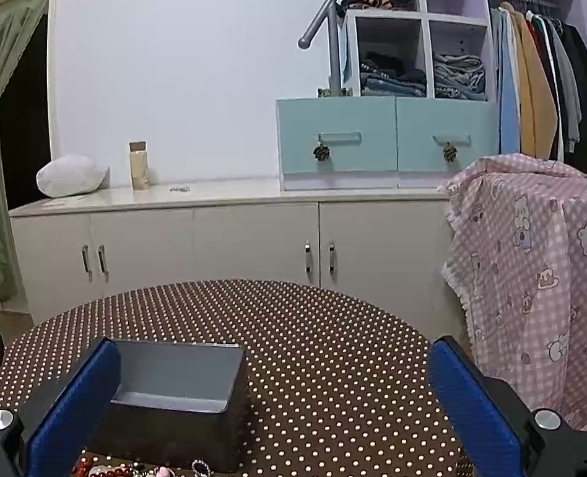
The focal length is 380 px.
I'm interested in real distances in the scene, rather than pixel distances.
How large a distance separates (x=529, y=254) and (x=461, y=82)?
67.2 centimetres

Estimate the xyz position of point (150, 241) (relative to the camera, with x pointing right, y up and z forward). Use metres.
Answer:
(-0.446, -0.011, 1.143)

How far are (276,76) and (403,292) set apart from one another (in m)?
0.947

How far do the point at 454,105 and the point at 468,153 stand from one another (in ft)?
0.520

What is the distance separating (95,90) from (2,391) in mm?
1530

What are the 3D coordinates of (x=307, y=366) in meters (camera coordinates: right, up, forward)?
(0.016, -0.139, 0.400)

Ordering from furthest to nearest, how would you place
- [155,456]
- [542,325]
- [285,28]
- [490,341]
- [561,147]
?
[285,28] > [561,147] > [490,341] > [542,325] > [155,456]

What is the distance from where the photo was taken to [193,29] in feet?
4.537

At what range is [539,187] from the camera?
2.532 feet

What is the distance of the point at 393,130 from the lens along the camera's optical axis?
1.128 metres

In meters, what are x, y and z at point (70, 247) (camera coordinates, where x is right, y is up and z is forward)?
(-0.765, -0.033, 1.157)

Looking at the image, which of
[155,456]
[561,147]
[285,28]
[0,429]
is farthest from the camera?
[285,28]

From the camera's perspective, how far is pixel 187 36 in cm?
139.2

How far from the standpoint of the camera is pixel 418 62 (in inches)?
45.18

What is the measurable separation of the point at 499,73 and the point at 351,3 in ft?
1.775

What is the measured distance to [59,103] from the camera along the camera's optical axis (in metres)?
1.483

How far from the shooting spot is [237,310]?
542 mm

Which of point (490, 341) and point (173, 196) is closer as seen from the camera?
point (490, 341)

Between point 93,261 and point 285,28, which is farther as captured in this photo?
point 285,28

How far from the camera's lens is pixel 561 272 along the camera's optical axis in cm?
62.7

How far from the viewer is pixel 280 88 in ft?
4.717

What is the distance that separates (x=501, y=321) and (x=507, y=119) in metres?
0.632
